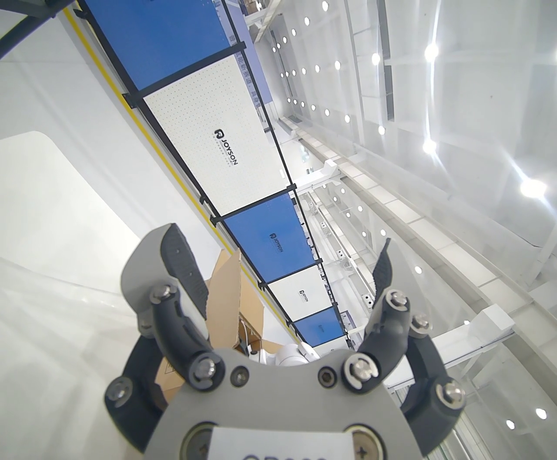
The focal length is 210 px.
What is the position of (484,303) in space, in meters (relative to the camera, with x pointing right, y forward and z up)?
(5.872, 5.729, -2.171)

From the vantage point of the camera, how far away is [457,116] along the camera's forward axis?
5.451 metres

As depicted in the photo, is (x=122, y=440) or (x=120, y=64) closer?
(x=122, y=440)

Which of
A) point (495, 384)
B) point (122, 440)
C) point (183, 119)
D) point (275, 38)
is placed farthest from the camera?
point (275, 38)

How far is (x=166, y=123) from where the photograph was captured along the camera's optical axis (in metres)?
2.041

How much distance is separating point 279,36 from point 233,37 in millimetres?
11537

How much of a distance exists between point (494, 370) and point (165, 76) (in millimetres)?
9747

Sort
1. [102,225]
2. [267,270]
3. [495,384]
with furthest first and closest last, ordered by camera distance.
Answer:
[495,384] → [267,270] → [102,225]

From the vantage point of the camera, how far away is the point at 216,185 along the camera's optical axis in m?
2.474

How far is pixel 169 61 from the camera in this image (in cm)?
177.0

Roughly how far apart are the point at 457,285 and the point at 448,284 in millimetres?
246

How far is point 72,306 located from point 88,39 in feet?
7.997

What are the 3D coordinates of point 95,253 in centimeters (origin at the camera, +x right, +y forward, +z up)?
(-39.4, 41.5, -4.9)

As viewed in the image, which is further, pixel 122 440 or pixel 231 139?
pixel 231 139

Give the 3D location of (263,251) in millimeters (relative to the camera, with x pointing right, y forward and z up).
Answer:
(-297, 3142, -328)

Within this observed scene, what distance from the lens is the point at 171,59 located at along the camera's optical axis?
5.784ft

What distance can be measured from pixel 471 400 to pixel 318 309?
6.956 metres

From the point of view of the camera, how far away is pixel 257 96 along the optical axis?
207.2cm

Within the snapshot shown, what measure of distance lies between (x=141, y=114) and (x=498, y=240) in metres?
8.580

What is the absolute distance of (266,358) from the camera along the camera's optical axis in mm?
431

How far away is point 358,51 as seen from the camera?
7314 mm

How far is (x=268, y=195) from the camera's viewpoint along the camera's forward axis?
2656mm
